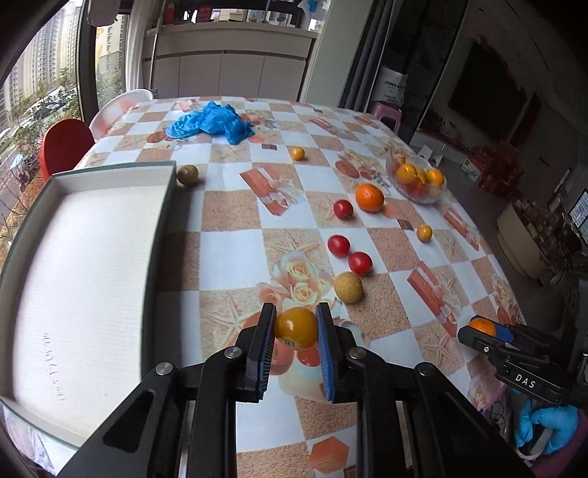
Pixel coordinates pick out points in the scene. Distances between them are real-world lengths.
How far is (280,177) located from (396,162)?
0.185 metres

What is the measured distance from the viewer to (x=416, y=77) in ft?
4.797

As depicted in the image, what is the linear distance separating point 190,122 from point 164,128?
0.063 meters

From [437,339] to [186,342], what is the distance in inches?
9.30

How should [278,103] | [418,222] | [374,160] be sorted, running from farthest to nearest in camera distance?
[278,103]
[374,160]
[418,222]

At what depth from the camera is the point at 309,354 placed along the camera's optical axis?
0.165 m

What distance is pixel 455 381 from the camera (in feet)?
0.535

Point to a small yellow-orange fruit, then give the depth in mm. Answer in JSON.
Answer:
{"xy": [296, 328], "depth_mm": 107}

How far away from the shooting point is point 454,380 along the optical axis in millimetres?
164

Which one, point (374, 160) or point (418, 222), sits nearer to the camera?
point (418, 222)

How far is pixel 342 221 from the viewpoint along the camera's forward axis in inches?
10.56

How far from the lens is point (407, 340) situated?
186 mm

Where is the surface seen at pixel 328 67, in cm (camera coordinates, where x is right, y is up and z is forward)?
(21.3, 121.6, 112.5)

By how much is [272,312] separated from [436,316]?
200 millimetres

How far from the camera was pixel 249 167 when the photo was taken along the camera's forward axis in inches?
11.68

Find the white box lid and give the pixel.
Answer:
(73,264)

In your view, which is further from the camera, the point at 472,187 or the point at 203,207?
the point at 472,187

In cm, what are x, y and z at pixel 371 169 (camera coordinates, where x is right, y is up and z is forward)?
(13.6, 14.9, 37.8)

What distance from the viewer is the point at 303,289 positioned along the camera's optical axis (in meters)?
0.200
